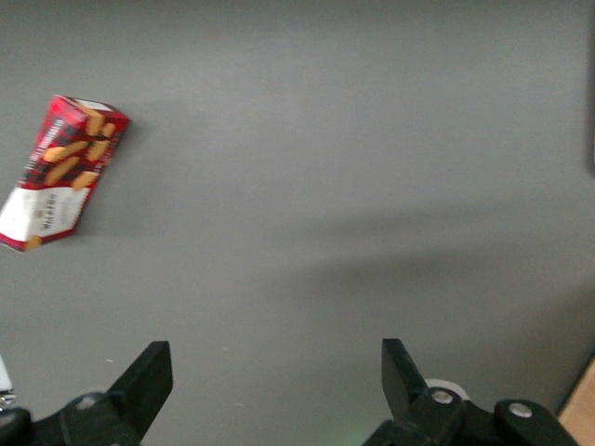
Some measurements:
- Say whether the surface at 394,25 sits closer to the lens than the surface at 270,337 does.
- yes
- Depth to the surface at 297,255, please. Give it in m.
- 0.565 m
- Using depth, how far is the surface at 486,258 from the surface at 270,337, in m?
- 0.369 m
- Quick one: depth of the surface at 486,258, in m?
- 0.560 m
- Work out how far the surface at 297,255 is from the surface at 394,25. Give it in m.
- 0.354 m
